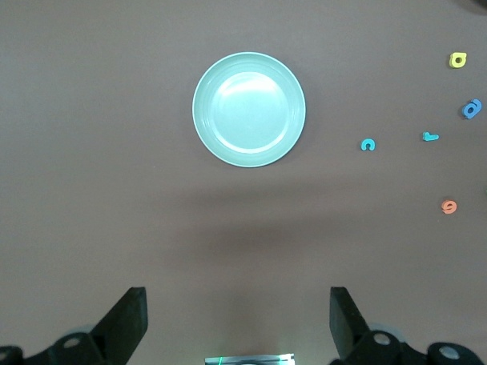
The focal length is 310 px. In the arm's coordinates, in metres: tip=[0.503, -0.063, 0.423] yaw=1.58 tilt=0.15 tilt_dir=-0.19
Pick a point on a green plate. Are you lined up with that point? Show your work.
Green plate: pixel (248, 109)
Spot straight below the gripper: (259, 158)
Error right in the picture: about -0.018 m
Error up in the picture: about 0.088 m
Picture right, in the arm's axes = (cos(yaw), sin(yaw)) = (cos(1.58), sin(1.58)) = (-0.009, 1.000)
Picture up, in the arm's axes = (-sin(yaw), cos(yaw)) = (-1.000, -0.009)
Move = error right * picture right + error up * picture up = -0.018 * (-0.009, 1.000) + 0.088 * (-1.000, -0.009) = (-0.088, -0.019) m
Goal = tip + move = (0.503, -0.063) + (-0.088, -0.019) = (0.415, -0.082) m
Length of the move = sqrt((-0.088)^2 + (-0.019)^2) = 0.090 m
Lined up (within 0.02 m)? 0.090 >= 0.02, so no
